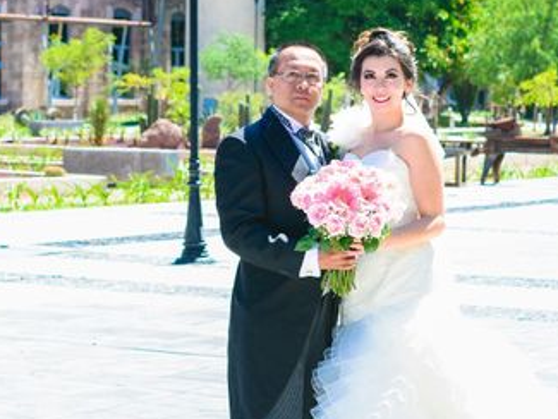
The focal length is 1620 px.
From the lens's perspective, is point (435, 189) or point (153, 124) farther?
point (153, 124)

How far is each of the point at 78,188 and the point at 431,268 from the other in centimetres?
1865

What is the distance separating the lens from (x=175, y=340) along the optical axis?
35.2ft

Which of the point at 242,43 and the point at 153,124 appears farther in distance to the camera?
the point at 242,43

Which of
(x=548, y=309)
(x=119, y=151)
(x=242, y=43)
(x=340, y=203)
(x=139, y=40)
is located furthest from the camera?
(x=139, y=40)

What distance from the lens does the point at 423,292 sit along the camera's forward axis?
5355 mm

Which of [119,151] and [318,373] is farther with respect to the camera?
[119,151]

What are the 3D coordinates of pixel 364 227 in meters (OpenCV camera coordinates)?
(0.27, 0.06, 5.03)

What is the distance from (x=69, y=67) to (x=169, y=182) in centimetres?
2208

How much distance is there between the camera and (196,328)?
1128 cm

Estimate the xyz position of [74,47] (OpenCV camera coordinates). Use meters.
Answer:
(-5.77, -4.58, 45.96)

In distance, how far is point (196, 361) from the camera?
32.5 ft

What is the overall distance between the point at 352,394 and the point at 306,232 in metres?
0.55

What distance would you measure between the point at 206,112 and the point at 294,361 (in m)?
37.7

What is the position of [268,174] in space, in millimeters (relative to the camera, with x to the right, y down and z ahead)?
(-34, -116, 5330)

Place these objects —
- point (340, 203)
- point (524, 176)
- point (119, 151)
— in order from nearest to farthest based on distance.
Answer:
1. point (340, 203)
2. point (119, 151)
3. point (524, 176)

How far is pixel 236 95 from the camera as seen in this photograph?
119 feet

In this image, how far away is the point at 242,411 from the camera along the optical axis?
17.5ft

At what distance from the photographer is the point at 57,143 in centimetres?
3309

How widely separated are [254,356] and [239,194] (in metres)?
0.53

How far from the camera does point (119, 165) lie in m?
27.1

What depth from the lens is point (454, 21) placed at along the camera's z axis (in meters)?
61.4

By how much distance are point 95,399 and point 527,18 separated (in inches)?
1579
